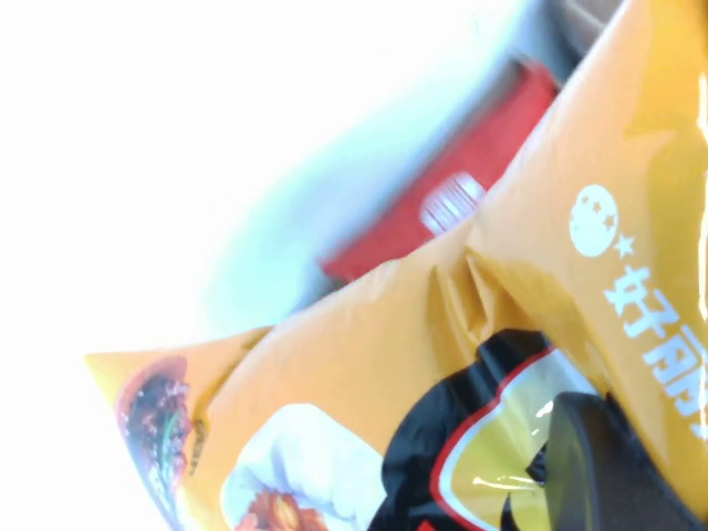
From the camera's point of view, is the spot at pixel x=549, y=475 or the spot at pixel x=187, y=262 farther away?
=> The spot at pixel x=187, y=262
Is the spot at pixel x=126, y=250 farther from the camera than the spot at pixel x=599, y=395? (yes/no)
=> Yes
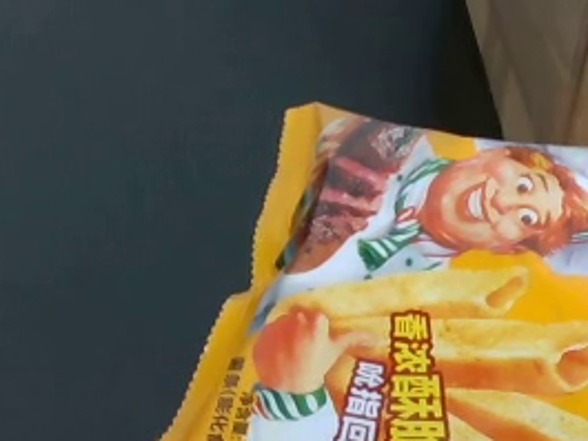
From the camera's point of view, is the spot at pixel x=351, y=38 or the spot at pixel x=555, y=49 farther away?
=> The spot at pixel x=351, y=38
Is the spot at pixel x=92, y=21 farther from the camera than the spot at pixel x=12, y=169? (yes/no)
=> Yes
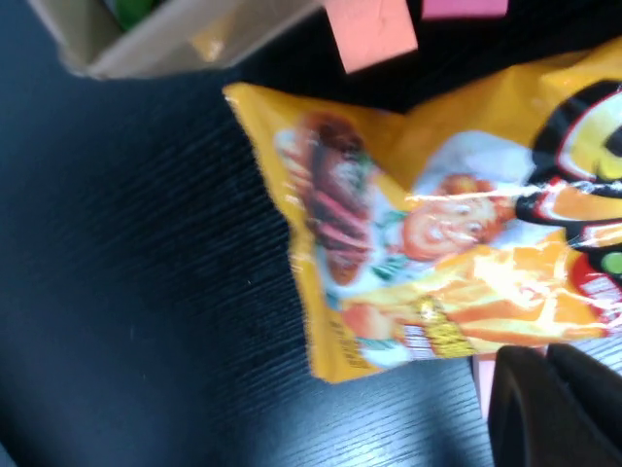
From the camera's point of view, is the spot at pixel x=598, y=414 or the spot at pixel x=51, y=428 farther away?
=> The spot at pixel x=51, y=428
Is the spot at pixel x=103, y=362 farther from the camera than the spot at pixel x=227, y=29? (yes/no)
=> Yes
